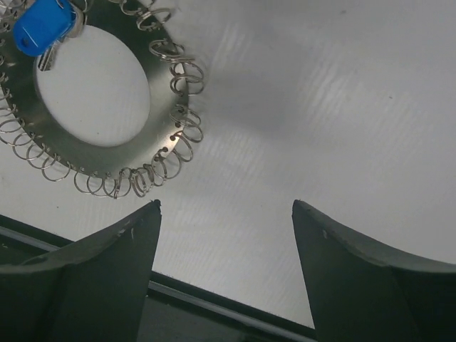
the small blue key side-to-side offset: Left: 4.6 inches
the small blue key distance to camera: 7.0 inches
